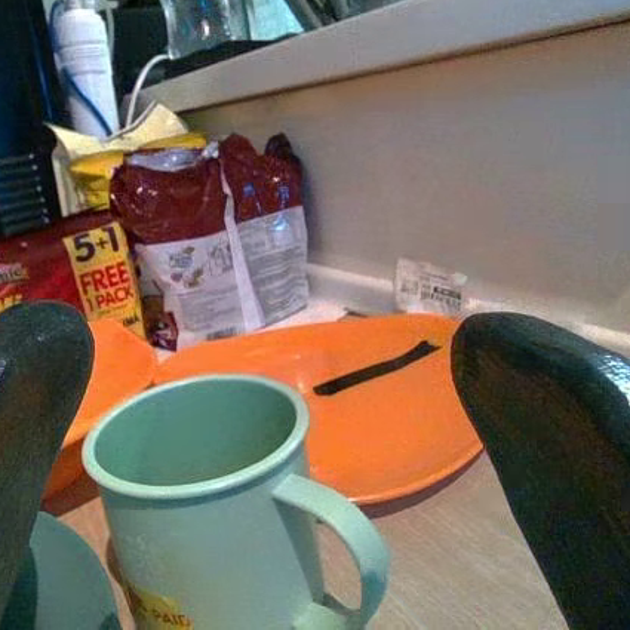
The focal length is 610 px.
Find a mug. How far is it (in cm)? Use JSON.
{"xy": [205, 513], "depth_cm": 20.0}
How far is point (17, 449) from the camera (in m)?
0.075
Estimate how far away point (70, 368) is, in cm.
9.1
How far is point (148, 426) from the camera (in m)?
0.264
